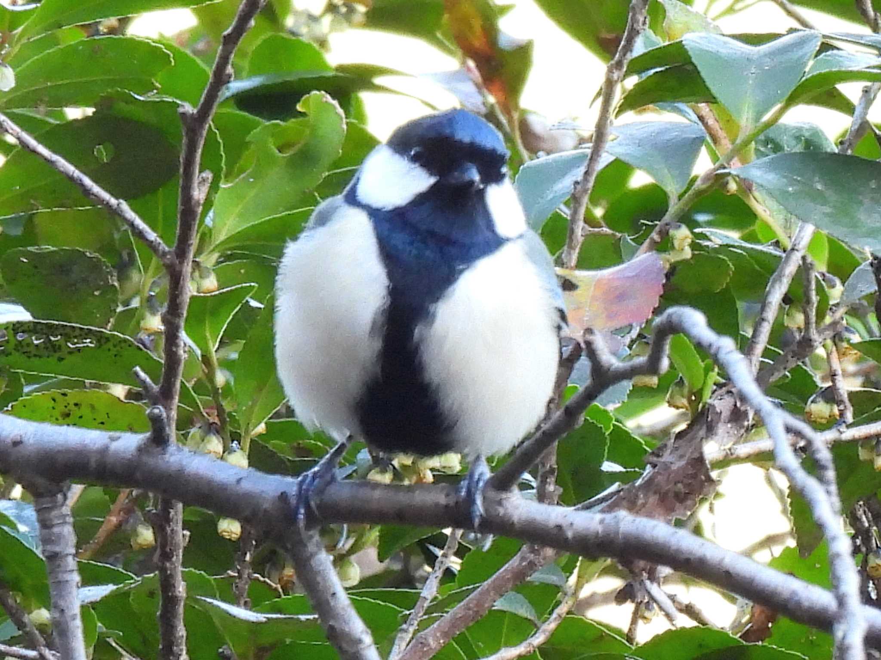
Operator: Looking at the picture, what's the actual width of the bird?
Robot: approx. 6.8 cm
